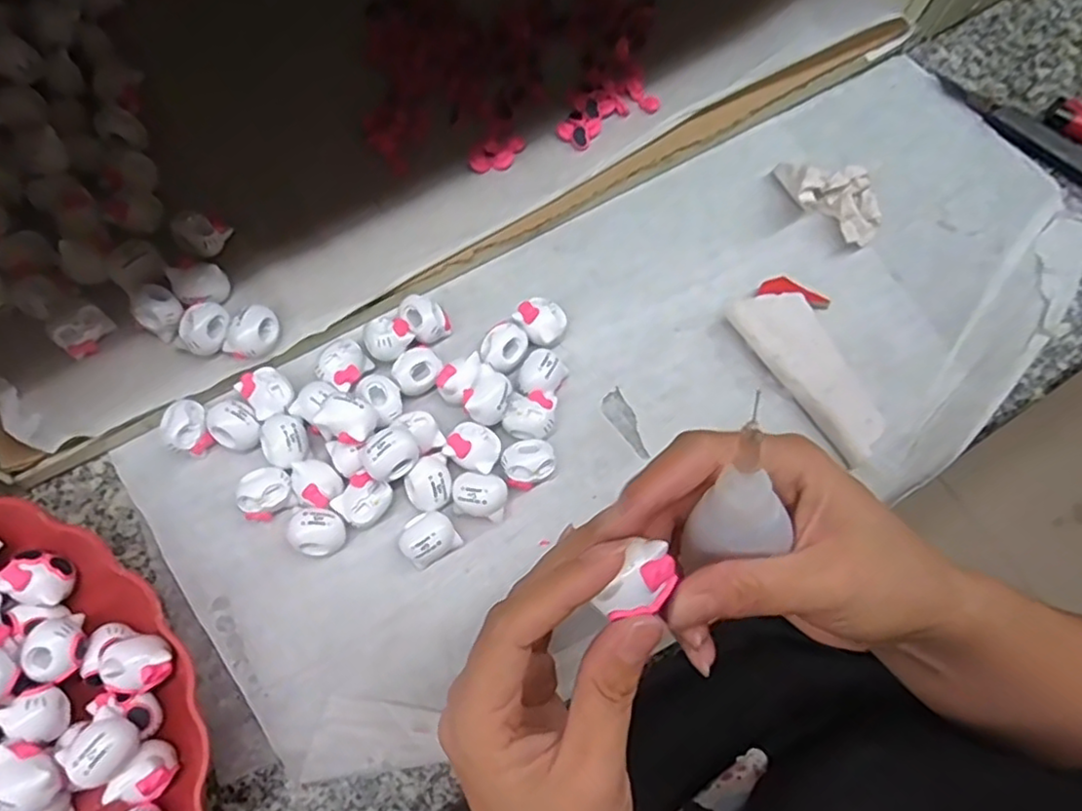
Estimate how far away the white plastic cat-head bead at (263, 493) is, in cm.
30.3
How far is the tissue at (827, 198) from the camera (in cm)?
34.6
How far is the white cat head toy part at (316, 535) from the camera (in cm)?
29.8
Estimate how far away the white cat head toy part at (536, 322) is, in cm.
33.3
